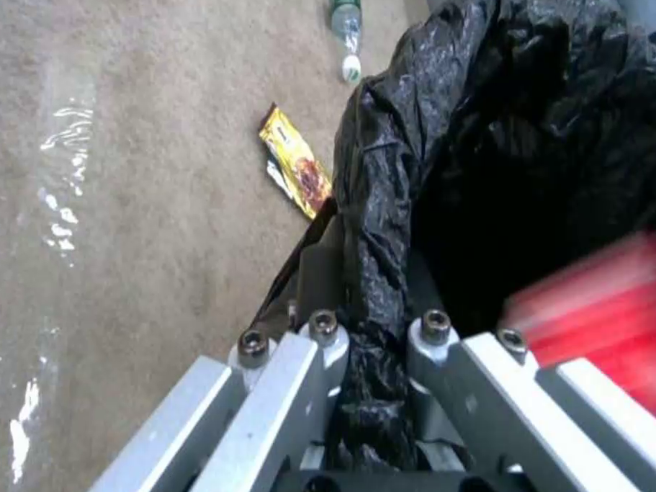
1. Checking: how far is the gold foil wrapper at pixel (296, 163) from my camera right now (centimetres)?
About 49.0 cm
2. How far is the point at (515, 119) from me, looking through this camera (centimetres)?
About 17.8 cm
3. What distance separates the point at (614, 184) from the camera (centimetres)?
About 18.4 cm
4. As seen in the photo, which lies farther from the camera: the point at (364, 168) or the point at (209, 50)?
The point at (209, 50)
